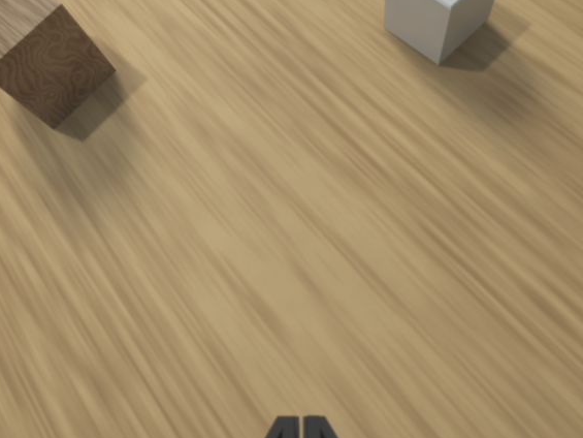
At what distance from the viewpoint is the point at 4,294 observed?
0.19 metres

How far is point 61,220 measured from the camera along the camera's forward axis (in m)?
0.20

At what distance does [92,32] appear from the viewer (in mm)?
234

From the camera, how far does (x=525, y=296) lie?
6.15 inches

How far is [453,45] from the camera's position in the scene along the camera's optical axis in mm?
190

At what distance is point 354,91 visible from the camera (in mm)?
196

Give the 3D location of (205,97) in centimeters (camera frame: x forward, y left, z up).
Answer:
(20.8, 4.0, 5.7)

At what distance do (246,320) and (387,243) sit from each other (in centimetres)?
6.3

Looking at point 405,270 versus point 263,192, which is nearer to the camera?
point 405,270

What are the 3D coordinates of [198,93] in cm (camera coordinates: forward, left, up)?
(21.0, 4.4, 5.9)

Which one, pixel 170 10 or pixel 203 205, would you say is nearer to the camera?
pixel 203 205

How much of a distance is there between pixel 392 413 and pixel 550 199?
9.9 cm

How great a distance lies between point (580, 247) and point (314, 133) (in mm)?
111

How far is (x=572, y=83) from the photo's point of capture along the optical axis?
0.18 meters

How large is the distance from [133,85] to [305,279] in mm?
130

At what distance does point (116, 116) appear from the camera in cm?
21.3
